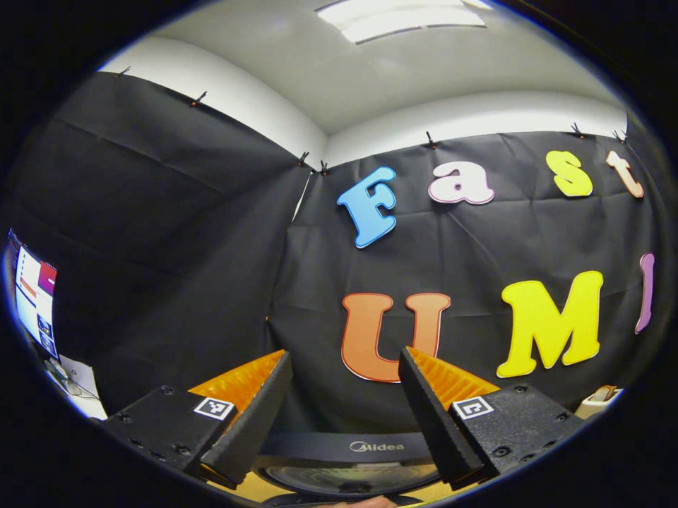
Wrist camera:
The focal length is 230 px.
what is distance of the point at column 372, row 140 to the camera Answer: 45.4 inches
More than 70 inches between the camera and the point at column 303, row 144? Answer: No
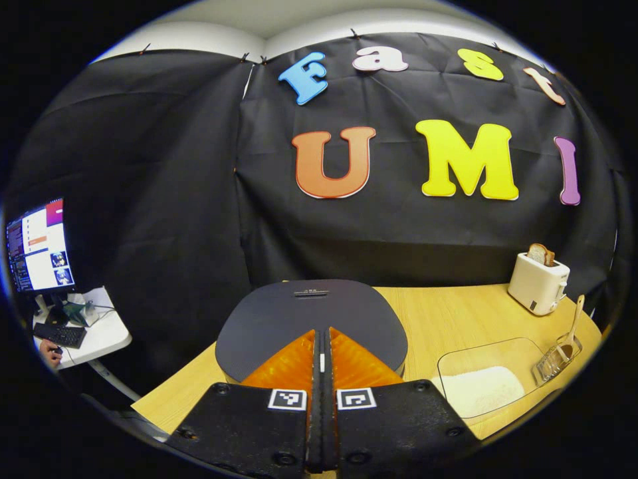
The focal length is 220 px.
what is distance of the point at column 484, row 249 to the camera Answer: 19.9 inches
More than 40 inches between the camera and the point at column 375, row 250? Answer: No
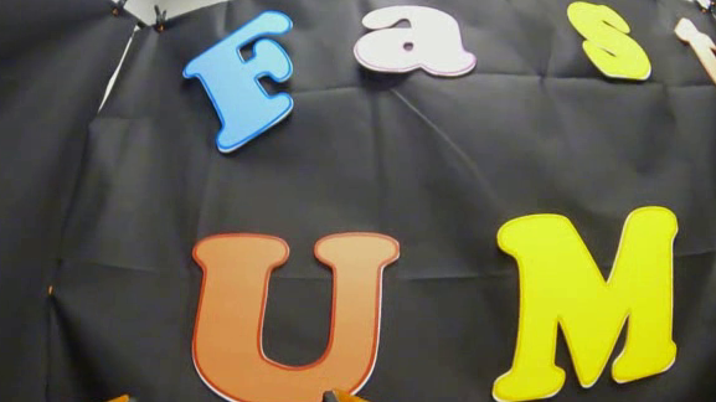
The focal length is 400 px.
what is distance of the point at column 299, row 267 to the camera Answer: 21.0 inches
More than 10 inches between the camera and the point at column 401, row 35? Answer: Yes
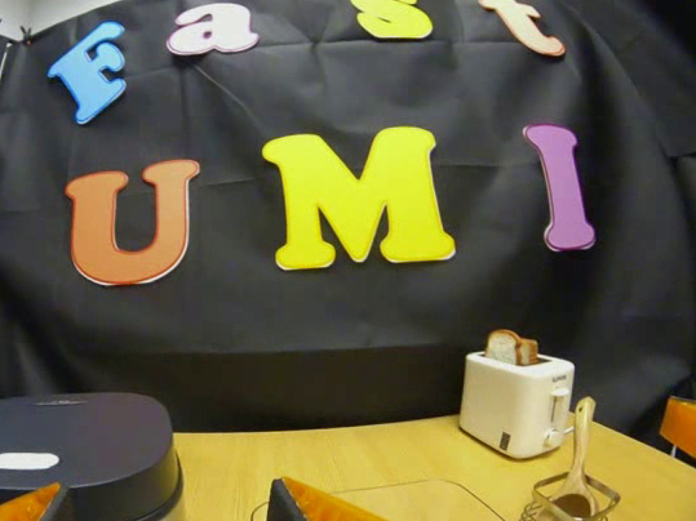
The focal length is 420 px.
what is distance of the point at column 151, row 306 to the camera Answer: 27.9 inches
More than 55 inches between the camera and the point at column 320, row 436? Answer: No
